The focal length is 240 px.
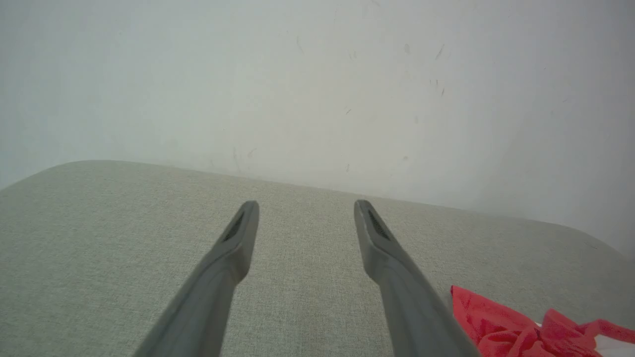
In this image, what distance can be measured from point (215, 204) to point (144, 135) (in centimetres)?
35.2

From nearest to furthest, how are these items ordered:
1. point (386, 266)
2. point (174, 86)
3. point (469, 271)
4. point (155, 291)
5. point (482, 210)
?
point (386, 266) → point (155, 291) → point (469, 271) → point (174, 86) → point (482, 210)

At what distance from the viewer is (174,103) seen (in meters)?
0.516

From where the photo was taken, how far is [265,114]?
522mm

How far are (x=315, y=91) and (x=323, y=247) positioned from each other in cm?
32.9

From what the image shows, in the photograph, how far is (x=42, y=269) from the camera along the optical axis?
0.210 metres

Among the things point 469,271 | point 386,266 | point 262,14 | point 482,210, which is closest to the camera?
point 386,266

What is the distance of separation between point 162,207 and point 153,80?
0.324m

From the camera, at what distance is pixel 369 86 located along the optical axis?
19.25 inches

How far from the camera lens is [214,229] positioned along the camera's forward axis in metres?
0.288

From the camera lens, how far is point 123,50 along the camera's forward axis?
0.468 meters

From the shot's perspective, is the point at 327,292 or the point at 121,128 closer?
the point at 327,292

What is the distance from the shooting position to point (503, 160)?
55.7cm

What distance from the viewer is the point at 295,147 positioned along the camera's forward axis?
0.554 m

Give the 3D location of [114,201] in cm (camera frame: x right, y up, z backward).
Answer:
(-25.9, -3.6, -31.3)

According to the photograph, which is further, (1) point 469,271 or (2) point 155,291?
(1) point 469,271

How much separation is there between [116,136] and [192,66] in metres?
0.257

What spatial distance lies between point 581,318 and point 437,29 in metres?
0.468

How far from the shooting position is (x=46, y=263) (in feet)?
0.711

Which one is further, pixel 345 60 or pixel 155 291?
pixel 345 60

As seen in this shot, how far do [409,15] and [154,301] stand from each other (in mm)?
543

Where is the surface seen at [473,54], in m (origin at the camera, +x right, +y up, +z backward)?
(0.302, 0.227, -0.456)

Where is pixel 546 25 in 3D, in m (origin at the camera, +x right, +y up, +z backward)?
(0.432, 0.276, -0.428)
